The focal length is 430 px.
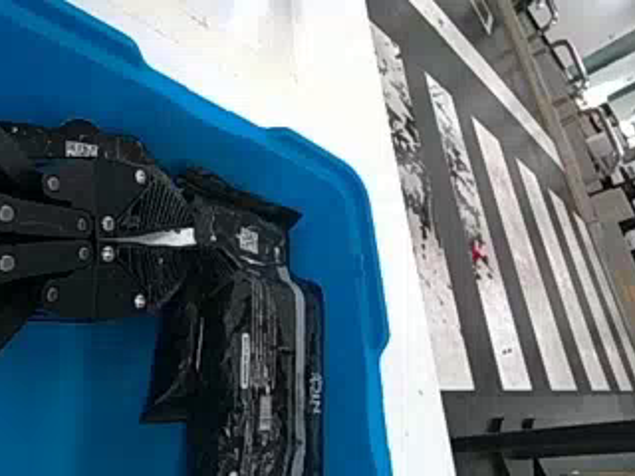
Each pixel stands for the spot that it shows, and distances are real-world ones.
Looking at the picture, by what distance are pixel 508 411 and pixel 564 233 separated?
2.90 meters

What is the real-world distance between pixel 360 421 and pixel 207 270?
114 millimetres

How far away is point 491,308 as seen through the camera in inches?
96.35

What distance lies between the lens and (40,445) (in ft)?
0.57

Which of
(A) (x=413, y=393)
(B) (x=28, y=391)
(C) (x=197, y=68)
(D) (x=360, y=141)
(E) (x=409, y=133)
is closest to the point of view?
(B) (x=28, y=391)

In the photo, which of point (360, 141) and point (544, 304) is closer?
point (360, 141)

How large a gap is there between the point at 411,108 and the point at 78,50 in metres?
2.71

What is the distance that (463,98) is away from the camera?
11.717 feet

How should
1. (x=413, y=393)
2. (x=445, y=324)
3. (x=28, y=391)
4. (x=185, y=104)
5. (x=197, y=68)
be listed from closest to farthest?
(x=28, y=391) < (x=185, y=104) < (x=197, y=68) < (x=413, y=393) < (x=445, y=324)

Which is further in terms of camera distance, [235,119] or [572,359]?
[572,359]

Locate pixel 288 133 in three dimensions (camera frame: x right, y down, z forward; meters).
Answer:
(-0.017, -0.062, 0.256)

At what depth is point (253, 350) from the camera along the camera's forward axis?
196 mm

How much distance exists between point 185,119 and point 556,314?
11.882 ft

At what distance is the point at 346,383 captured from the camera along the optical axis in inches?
9.54

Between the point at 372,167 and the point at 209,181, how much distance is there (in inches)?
10.24

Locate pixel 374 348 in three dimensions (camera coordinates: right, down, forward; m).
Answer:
(0.033, 0.064, 0.249)

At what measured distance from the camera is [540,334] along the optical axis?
112.68 inches

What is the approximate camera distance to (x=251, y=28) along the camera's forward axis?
0.40 m

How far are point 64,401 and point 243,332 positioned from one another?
81mm

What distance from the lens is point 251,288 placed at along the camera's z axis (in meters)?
0.21

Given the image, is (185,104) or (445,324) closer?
(185,104)

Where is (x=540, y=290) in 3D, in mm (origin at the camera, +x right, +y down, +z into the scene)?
(1681, 396, 3193)

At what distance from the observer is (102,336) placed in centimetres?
20.7
